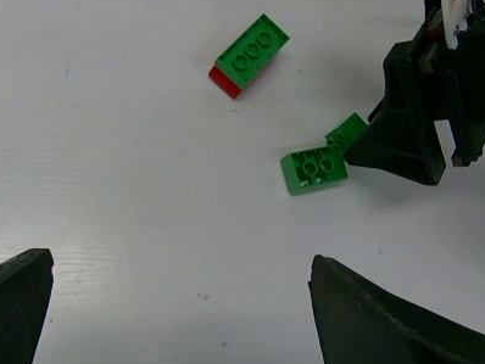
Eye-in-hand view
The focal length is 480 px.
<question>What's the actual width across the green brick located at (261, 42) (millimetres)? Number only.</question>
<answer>31</answer>
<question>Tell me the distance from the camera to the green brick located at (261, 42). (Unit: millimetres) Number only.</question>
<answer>397</answer>
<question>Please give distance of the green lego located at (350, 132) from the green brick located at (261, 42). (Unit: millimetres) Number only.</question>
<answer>106</answer>
